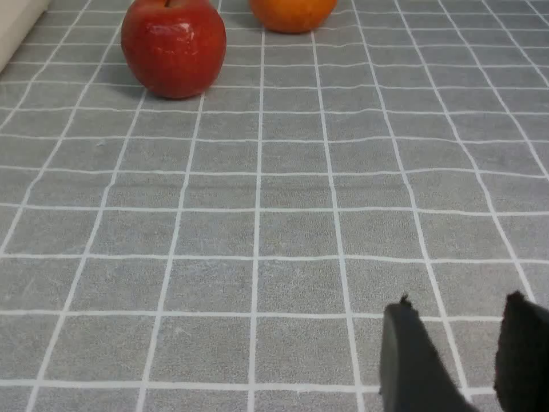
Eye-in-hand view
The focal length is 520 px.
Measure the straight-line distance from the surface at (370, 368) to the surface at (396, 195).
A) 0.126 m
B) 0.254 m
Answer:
A
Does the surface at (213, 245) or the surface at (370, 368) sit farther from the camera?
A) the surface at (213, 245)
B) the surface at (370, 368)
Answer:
A
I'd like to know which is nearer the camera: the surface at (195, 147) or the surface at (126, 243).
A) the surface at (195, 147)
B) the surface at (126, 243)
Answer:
B
